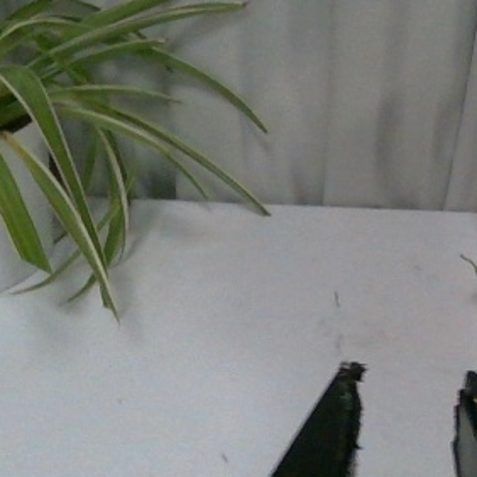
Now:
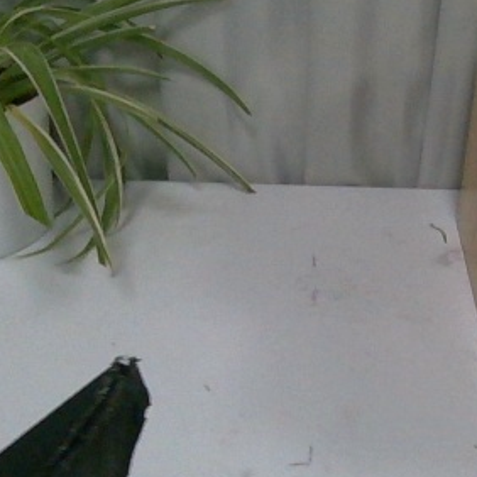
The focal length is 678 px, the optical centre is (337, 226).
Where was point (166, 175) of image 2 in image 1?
[175, 193]
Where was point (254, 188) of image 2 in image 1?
[269, 210]
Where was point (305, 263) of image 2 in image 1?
[327, 301]
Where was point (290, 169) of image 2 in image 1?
[308, 189]
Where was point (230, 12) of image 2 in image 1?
[247, 23]
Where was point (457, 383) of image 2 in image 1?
out of view
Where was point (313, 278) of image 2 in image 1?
[336, 319]
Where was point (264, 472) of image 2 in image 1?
out of view
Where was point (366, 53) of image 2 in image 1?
[394, 69]
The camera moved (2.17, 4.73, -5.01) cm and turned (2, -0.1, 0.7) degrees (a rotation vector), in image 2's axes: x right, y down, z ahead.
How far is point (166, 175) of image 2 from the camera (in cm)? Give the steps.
Match in image 1: (175, 193)
Lens distortion: small
With the camera's turn undone = (175, 193) rotated by (-2, 0.1, -0.7) degrees = (176, 219)
Parallax in y = 219 - 175 = 44 px
Pixels from centre = 219 - 226 = -7 px
Depth = (focal length * move down - pixels from centre * move ahead) / parallax = (678 * 4.73 - (-7) * (-5.01)) / 44 = (3206.94 - 35.07) / 44 = 3171.87 / 44 = 72.1 cm
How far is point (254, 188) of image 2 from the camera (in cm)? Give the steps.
Match in image 1: (269, 210)
Lens distortion: small
With the camera's turn undone = (269, 210) rotated by (-2, 0.1, -0.7) degrees = (270, 234)
Parallax in y = 234 - 188 = 46 px
Pixels from centre = 234 - 226 = 8 px
Depth = (focal length * move down - pixels from centre * move ahead) / parallax = (678 * 4.73 - 8 * (-5.01)) / 46 = (3206.94 - (-40.08)) / 46 = 3247.02 / 46 = 70.6 cm
